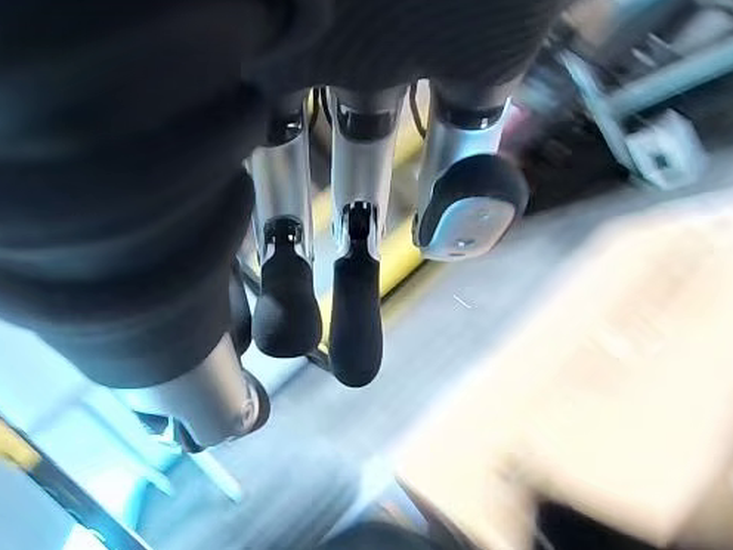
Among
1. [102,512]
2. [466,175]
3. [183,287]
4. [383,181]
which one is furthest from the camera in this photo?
[102,512]

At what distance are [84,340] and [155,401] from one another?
2.0 centimetres

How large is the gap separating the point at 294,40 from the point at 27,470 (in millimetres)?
836

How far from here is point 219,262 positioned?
6.0 centimetres

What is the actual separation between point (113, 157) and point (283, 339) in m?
0.088

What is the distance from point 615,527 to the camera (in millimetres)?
166

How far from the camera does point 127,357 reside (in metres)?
0.061

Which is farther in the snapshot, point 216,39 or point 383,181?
point 383,181

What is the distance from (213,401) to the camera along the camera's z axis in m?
0.078

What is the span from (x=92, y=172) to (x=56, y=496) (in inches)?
33.24

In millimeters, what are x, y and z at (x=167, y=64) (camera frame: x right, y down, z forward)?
(-19, -20, 42)

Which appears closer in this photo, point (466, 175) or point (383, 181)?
point (466, 175)

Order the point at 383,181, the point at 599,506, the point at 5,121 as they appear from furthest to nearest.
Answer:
the point at 599,506
the point at 383,181
the point at 5,121

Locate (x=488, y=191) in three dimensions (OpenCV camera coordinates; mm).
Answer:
(26, -18, 102)

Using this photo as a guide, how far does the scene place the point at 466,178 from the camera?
103 mm

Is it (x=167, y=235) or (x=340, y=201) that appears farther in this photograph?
(x=340, y=201)

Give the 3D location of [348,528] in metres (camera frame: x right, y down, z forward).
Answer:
(-0.010, 0.137, 0.234)

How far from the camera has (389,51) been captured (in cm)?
6.4

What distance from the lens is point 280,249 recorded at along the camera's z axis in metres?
0.137

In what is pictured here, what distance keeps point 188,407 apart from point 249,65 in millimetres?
56

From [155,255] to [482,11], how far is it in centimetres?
5.0

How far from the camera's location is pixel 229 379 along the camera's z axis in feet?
0.261

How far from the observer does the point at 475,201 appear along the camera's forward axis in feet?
0.340
